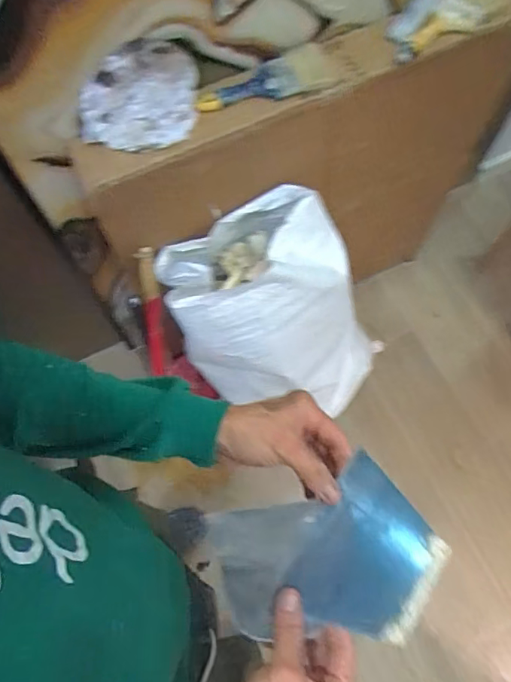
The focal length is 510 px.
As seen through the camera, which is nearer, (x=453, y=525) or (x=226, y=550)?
(x=226, y=550)

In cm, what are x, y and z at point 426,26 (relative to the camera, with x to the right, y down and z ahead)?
(27.6, -50.7, 81.6)

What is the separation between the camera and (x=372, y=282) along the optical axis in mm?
1505

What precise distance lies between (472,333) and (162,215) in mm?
1028

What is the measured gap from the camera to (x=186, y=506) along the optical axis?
138.6 centimetres

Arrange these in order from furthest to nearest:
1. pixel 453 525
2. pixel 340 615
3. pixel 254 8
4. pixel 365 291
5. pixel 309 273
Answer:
pixel 365 291 → pixel 453 525 → pixel 309 273 → pixel 254 8 → pixel 340 615

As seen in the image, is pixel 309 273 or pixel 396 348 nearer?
pixel 309 273

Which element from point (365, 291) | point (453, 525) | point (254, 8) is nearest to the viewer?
point (254, 8)

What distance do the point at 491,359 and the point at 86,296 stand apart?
113.8 cm

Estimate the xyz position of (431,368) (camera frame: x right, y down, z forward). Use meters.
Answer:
(0.519, 0.079, 1.507)

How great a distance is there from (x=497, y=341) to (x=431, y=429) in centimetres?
32.6

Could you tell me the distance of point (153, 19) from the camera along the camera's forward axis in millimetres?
694

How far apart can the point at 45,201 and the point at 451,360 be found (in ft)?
3.837

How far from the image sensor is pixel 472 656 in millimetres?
1262

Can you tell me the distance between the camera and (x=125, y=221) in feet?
2.975

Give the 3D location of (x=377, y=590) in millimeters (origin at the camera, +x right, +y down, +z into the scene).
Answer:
(93, 190, 393)

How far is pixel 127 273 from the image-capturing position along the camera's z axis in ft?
3.412

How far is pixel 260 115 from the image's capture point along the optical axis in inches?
30.76

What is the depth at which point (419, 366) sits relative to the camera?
150.3 cm

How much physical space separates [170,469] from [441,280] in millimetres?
952

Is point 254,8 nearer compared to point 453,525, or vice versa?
point 254,8

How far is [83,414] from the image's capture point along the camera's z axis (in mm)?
438

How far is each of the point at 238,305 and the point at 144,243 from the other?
0.780 ft
